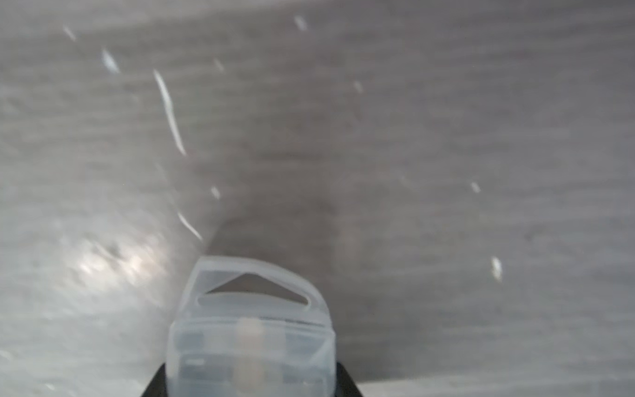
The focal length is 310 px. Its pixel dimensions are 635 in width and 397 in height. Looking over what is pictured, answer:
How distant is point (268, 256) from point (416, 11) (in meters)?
0.059

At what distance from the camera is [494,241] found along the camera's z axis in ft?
0.288

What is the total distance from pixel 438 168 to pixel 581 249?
44mm

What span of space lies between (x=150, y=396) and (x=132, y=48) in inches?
3.06

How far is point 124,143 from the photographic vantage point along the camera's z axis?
0.209 feet

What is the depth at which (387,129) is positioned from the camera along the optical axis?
7.3 centimetres

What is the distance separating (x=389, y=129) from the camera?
7.3cm

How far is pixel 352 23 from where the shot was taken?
0.065m

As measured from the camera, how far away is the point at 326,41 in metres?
0.065

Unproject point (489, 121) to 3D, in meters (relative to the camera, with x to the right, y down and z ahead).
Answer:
(0.036, -0.016, 0.077)

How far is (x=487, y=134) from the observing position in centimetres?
7.8

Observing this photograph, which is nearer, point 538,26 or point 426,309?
point 538,26

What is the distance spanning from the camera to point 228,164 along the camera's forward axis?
70mm

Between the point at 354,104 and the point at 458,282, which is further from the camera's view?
the point at 458,282

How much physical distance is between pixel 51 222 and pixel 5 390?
0.204 feet

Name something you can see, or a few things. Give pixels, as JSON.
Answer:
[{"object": "clear plastic case", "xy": [251, 344]}]

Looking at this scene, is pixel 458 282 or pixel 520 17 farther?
pixel 458 282

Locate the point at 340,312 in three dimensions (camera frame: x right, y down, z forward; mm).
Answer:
(5, 29, 88)
